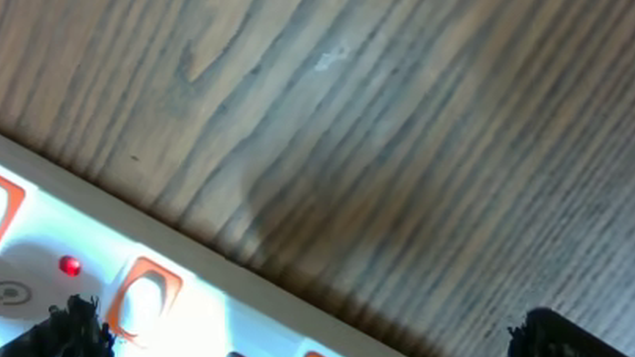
I want the one farther from the camera, the spot at pixel 175,106 or the spot at pixel 557,126.

spot at pixel 175,106

camera to the spot at pixel 131,329 distance pls
Measure in metres. Leave out the unit.

0.142

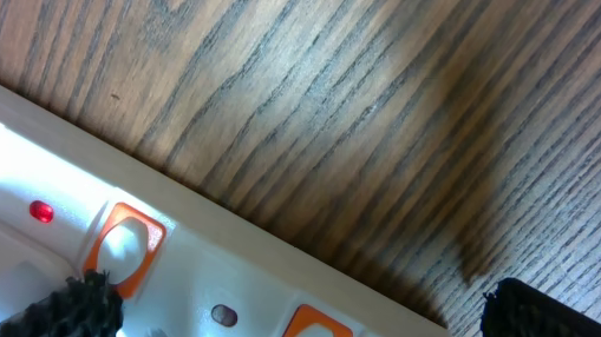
camera to the spot at pixel 252,4 distance pls
Measure in metres. Leave out the unit.

0.096

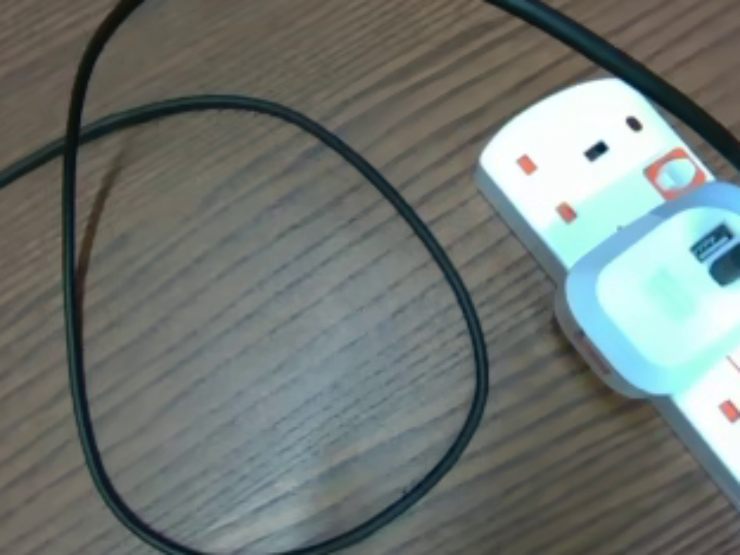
camera to the spot at pixel 470,340 distance pls
Measure in metres. Leave out the unit.

0.290

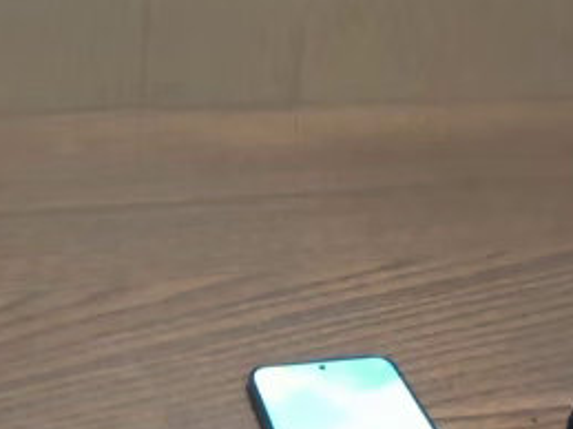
camera to the spot at pixel 443,273 distance pls
Measure in metres. Leave out the unit.

0.472

